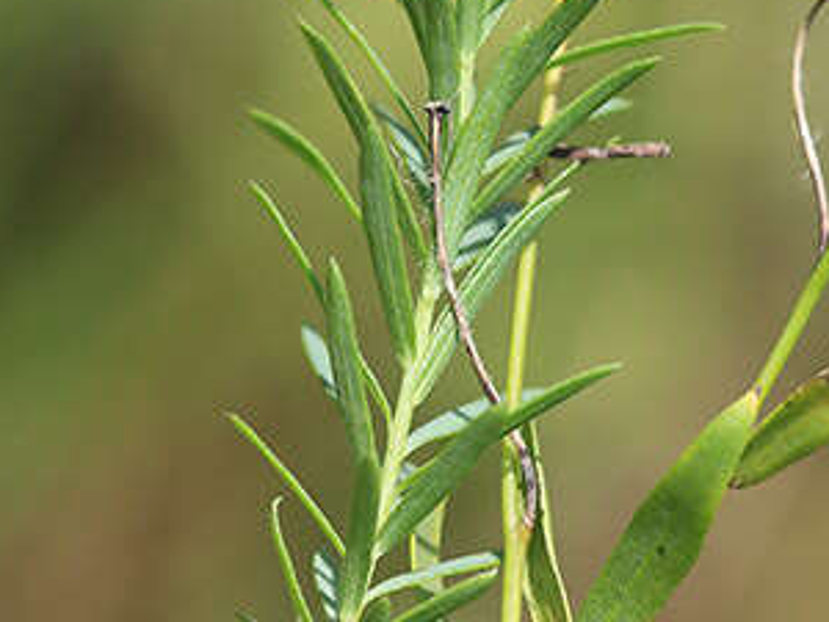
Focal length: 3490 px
Lengthwise, the brown twig at pixel x=462, y=319 comes in at around 15 millimetres.
